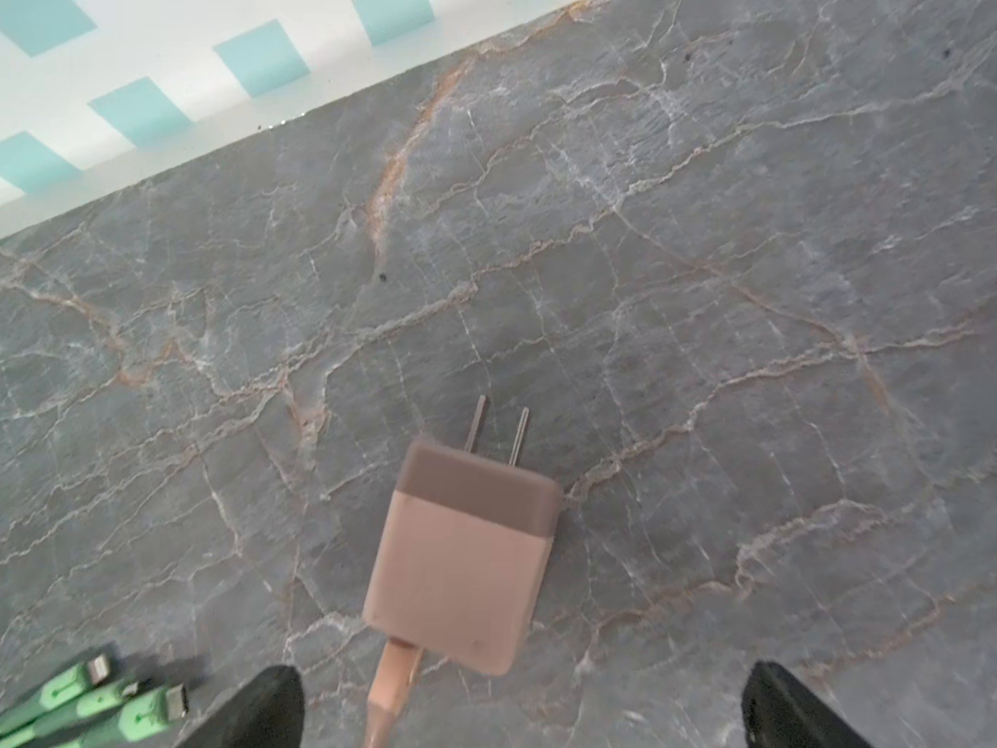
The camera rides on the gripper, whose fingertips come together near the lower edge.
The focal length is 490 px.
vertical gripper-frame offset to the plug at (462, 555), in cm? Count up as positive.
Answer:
0.6
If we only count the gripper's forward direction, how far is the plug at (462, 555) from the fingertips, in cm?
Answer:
3.2
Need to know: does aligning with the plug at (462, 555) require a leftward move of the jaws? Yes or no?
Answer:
yes
